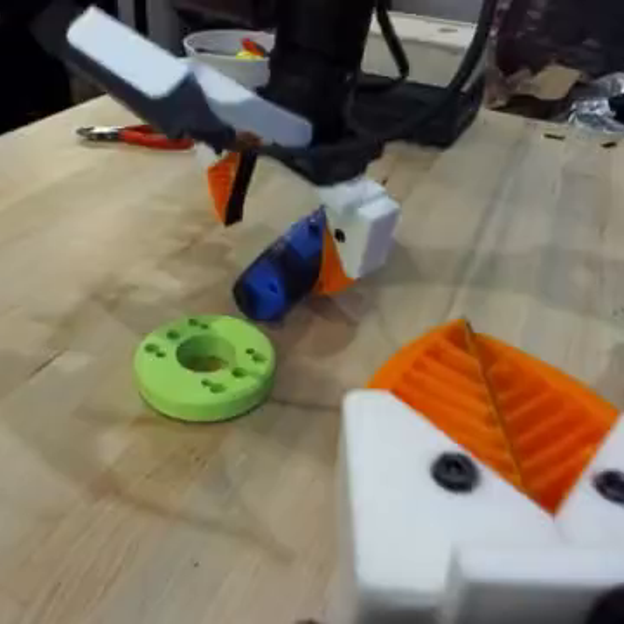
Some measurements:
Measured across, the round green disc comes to 84 millimeters.
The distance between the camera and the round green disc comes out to 417 millimeters.
